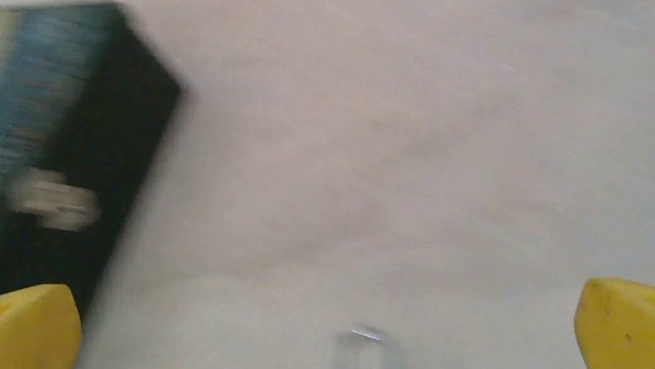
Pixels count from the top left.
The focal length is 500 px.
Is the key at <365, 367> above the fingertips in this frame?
No.
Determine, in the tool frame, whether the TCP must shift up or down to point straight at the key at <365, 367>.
It's down.
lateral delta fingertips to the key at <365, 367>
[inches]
Approximately 0.8 inches to the right.
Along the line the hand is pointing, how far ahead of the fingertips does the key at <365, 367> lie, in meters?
Roughly 0.086 meters.
